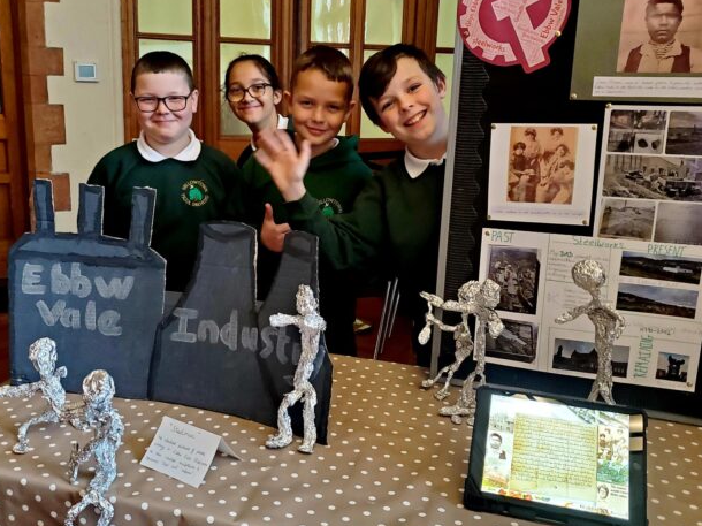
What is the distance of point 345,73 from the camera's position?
133cm

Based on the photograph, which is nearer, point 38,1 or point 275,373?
point 275,373

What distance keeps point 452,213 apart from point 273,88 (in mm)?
529

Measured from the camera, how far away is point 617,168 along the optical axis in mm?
1060

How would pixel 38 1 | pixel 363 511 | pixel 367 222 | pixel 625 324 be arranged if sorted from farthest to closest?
pixel 38 1, pixel 367 222, pixel 625 324, pixel 363 511

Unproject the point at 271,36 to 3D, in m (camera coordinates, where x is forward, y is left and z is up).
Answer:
(3.61, 0.47, 1.33)

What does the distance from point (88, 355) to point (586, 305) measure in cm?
87

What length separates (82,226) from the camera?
3.67ft

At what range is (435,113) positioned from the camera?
1253mm

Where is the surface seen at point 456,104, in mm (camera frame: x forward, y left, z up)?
(1128, -188, 285)

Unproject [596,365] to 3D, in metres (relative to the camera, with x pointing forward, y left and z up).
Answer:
(1.15, -0.44, -0.18)

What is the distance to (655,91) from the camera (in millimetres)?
1019

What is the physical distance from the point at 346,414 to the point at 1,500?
0.55 meters

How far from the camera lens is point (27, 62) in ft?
10.5

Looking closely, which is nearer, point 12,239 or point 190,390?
point 190,390

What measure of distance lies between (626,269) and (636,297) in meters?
0.05

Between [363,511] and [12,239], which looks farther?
[12,239]

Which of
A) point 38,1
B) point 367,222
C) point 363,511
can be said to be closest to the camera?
point 363,511

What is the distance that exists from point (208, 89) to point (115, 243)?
8.56 feet

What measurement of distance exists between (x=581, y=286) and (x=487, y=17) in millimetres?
478

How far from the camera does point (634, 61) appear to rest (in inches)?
40.2

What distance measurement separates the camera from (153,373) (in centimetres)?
113

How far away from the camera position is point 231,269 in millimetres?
1094
